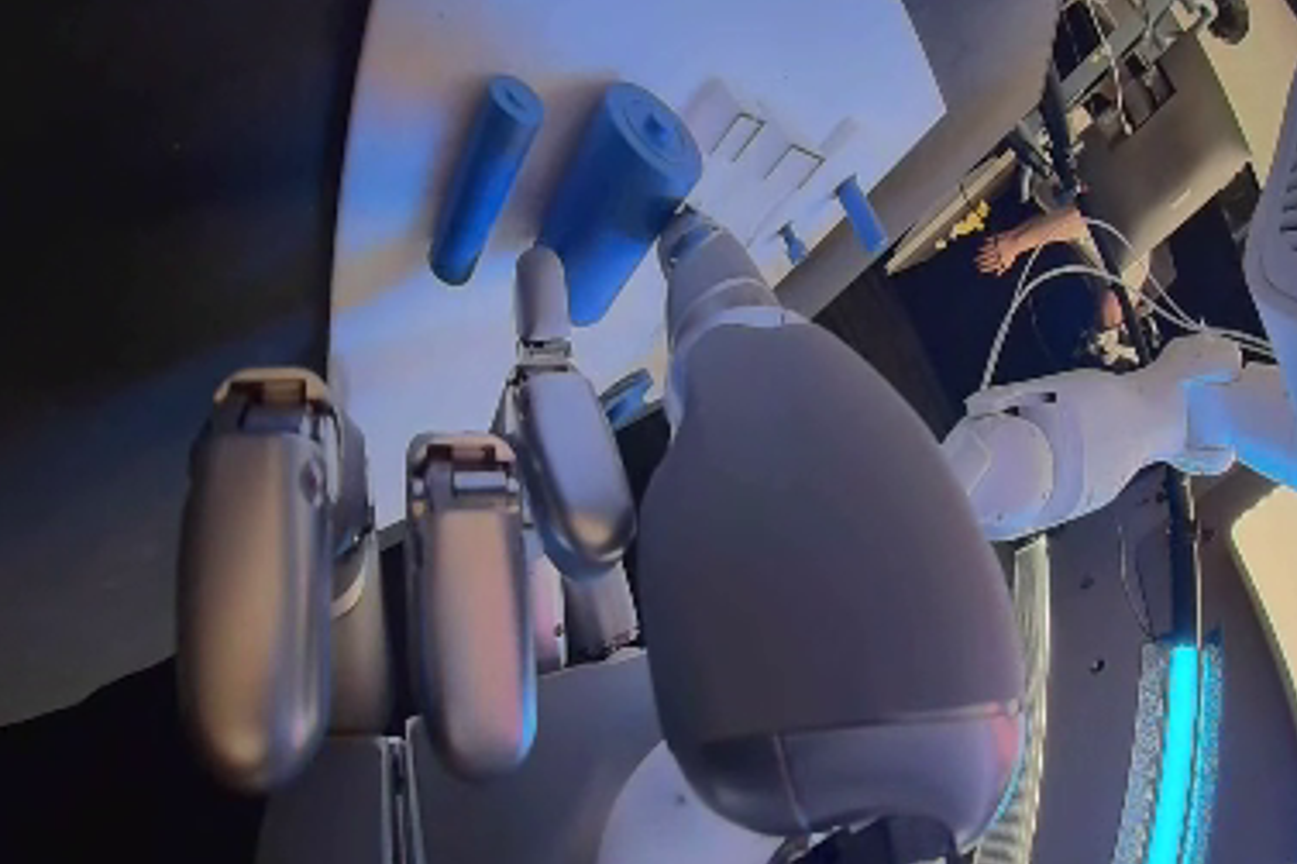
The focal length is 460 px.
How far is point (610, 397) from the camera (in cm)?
35.8
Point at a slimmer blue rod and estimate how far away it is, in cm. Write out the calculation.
Position in the image: (486, 180)
Opposite edges: (436, 274), (522, 83)
Apparent size = √((522 - 436)² + (274 - 83)²) = 209 px
True size ≈ 4.8 cm
Distance from the camera = focal length · true size / apparent size = 460 · 4.8 / 209 = 10.6 cm
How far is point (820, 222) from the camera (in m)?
0.320
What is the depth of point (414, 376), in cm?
17.7
